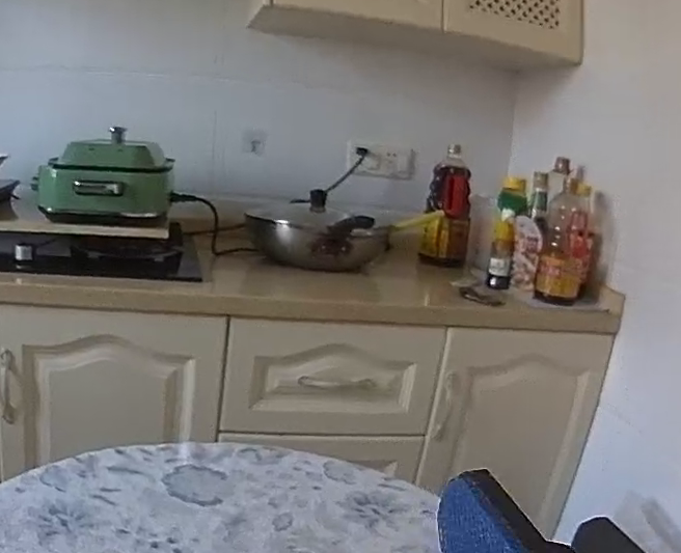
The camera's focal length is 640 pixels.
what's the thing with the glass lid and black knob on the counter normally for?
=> cooking or frying food
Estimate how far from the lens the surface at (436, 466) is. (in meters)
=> 1.32
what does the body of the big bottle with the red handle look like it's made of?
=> It looks like clear plastic with dark liquid inside.
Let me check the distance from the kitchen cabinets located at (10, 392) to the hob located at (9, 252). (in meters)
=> 0.28
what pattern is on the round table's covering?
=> grey-blue floral print
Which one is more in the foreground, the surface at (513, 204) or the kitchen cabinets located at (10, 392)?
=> kitchen cabinets located at (10, 392)
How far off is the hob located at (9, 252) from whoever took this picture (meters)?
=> 1.13
